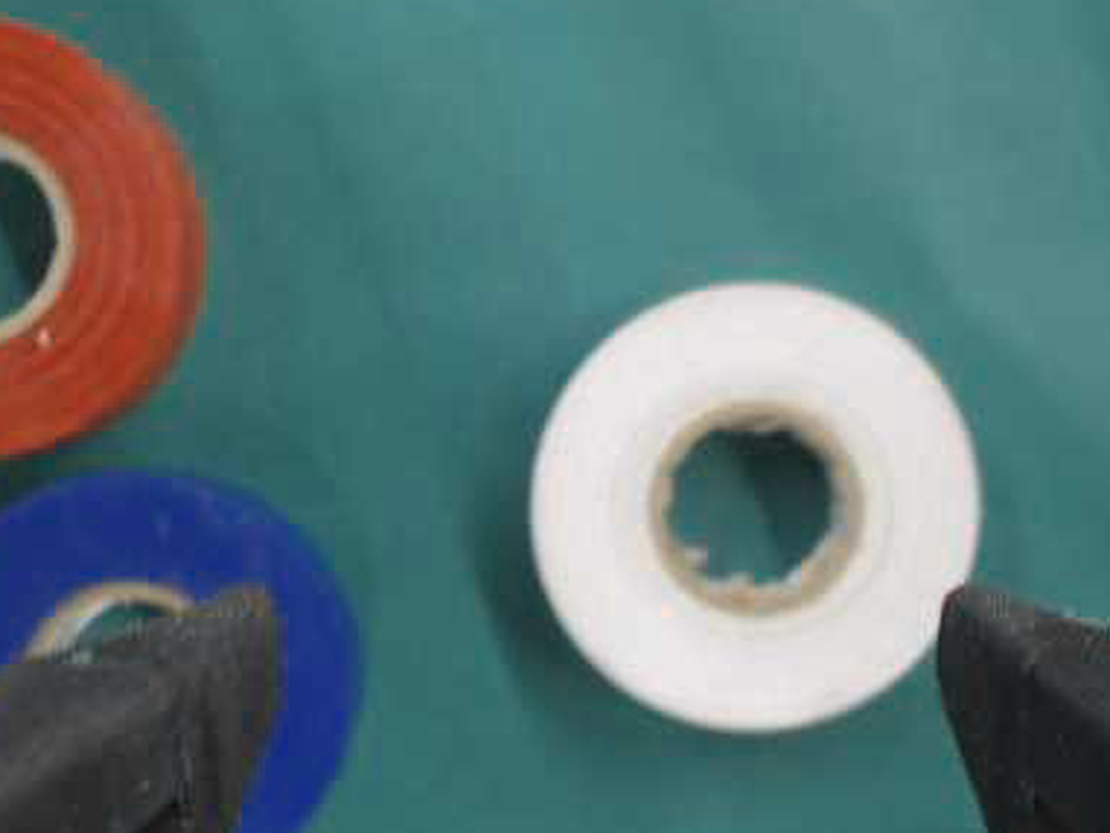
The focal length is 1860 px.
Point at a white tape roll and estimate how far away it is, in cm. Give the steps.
Position in the image: (735, 656)
Opposite edges: (531, 506), (977, 506)
Apparent size = 977 - 531 = 446 px
Physical size ≈ 7.6 cm
Depth = focal length · physical size / apparent size = 1860 · 7.6 / 446 = 31.7 cm
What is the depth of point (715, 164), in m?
0.332
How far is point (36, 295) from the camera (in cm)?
31.5
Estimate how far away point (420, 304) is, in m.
0.334
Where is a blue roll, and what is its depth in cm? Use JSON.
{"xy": [170, 540], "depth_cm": 31.8}
